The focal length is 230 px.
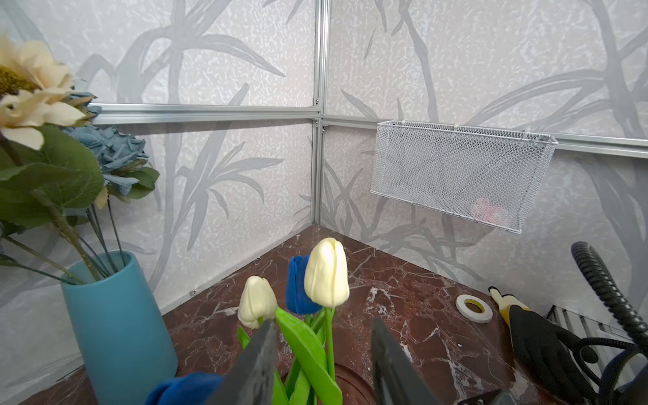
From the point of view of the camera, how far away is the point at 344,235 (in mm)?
818

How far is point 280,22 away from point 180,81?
1.041 ft

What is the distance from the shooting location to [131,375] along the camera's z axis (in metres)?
0.312

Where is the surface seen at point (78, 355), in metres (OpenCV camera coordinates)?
(-0.451, 0.265, 0.416)

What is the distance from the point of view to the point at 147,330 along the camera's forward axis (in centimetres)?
32.1

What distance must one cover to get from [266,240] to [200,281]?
225 mm

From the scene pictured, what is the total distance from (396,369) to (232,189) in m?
0.610

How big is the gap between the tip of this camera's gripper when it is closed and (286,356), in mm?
398

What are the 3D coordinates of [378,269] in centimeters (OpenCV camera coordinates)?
(16.0, 18.4, 65.7)

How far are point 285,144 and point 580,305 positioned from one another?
855 millimetres

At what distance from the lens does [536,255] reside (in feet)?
1.824

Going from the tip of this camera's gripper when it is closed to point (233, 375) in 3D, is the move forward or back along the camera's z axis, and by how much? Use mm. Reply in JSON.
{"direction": "back", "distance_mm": 29}

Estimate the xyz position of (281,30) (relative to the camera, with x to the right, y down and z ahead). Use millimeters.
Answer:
(-112, -432, 613)

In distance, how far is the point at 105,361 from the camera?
291 mm

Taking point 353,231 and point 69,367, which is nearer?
point 69,367

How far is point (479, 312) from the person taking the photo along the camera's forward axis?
53.0 centimetres

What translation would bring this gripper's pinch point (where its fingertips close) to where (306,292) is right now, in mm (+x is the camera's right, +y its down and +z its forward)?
(-11, 10, 69)

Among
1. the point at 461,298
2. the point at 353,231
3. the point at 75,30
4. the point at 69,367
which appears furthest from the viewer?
the point at 353,231

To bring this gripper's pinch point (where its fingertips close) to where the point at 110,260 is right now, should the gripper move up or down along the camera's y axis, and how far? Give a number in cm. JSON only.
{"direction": "down", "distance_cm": 2.4}

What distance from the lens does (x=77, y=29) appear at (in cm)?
33.3

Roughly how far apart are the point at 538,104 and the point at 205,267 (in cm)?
85.6

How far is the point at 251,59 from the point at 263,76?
0.155 ft

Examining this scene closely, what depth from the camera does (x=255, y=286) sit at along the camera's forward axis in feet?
0.707

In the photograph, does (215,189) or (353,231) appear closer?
(215,189)

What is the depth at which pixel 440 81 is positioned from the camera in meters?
0.579

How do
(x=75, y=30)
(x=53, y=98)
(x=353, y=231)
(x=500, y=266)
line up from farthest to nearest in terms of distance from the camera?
(x=353, y=231) → (x=500, y=266) → (x=75, y=30) → (x=53, y=98)
